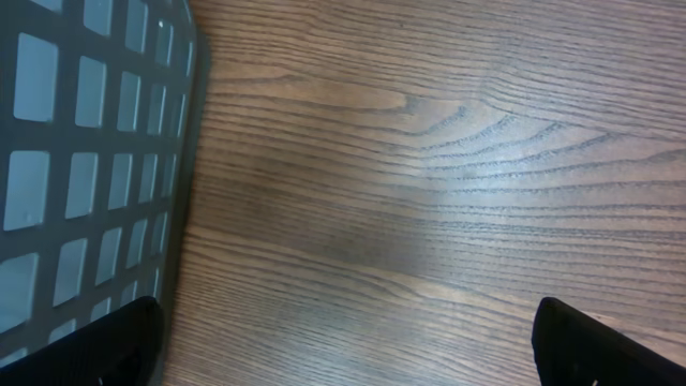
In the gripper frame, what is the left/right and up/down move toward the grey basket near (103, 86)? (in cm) 9.9 left; 4.9 up
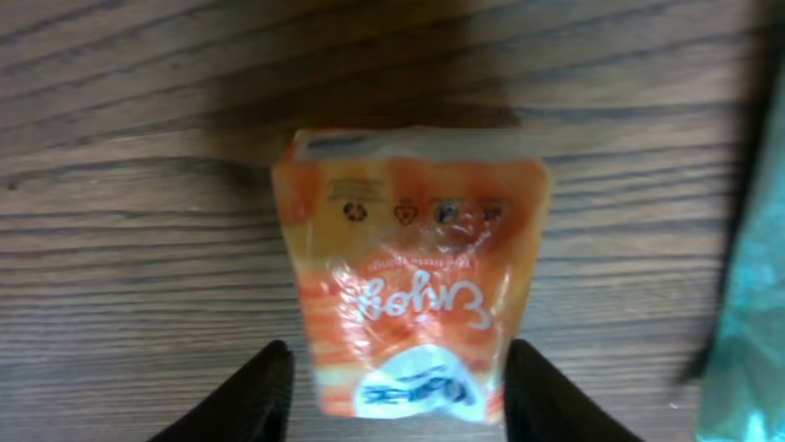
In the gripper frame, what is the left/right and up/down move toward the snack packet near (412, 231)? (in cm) 0.4 right; 3.7 up
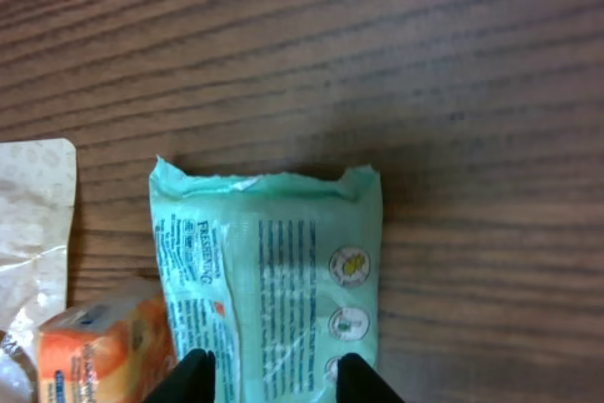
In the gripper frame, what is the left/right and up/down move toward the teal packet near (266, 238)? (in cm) 0.4 left; 1.6 up
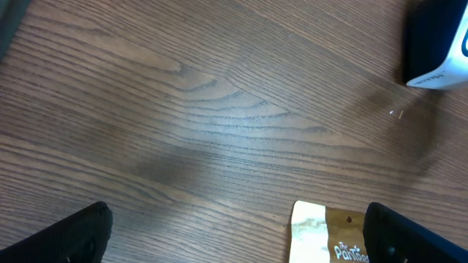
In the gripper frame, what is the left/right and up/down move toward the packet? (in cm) 10.7 right; 16.1 down
